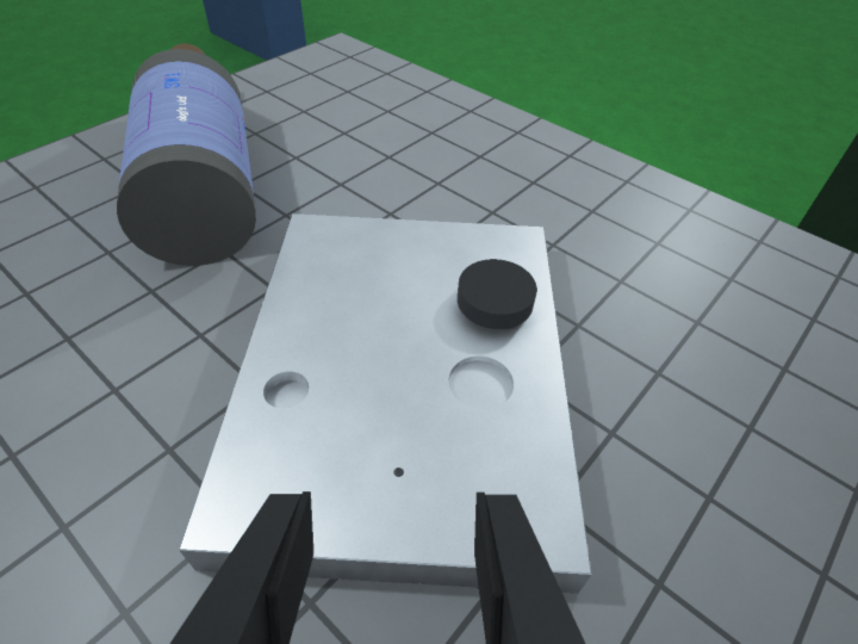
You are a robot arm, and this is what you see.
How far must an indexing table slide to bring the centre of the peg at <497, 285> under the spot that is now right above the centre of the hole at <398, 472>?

106 mm.

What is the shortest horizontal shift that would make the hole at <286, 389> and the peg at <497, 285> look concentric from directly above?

112 mm.

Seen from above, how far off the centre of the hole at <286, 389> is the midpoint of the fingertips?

109 mm.

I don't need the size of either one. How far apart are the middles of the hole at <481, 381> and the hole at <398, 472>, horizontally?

57 mm.

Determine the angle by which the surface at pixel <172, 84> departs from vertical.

90°.

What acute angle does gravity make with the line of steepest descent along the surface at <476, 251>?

90°.

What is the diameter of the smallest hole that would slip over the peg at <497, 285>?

39 mm.

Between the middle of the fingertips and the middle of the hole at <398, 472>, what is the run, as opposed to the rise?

57 mm.

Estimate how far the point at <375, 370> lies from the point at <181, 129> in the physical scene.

170 mm.

